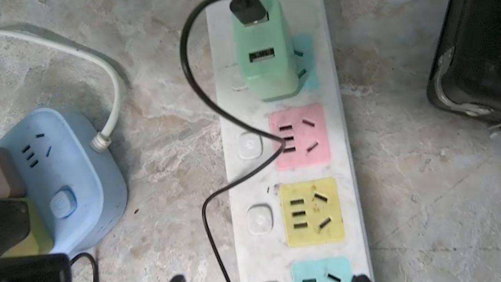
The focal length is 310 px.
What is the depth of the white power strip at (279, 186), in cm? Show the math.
Physical size ≈ 7.5 cm
Edges: (229, 193), (354, 178)
Size in pixels = √((354 - 229)² + (193 - 178)²) = 126 px
Distance = focal length × physical size / size in pixels = 310 × 7.5 / 126 = 18.5 cm
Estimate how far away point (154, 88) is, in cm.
24.4
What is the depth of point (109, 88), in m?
0.252
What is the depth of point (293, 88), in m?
0.173
